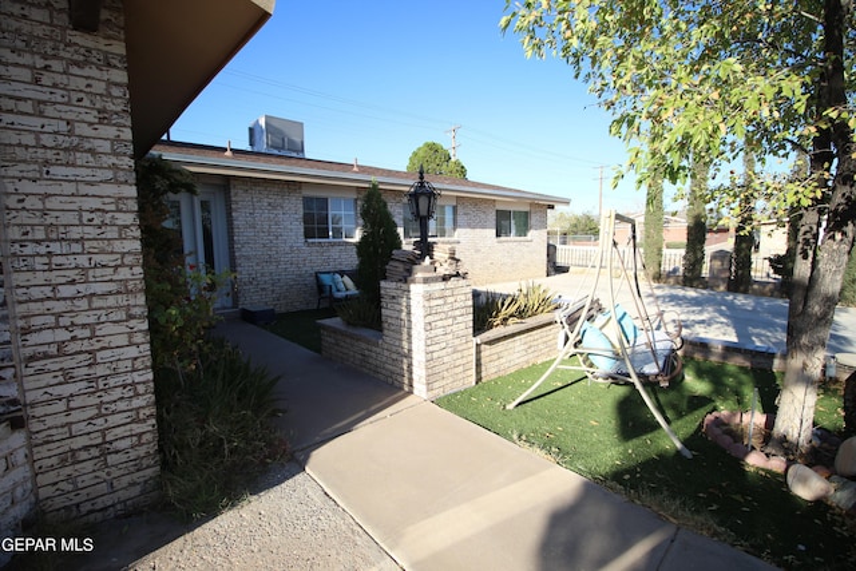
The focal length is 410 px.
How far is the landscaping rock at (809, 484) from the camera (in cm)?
276.2
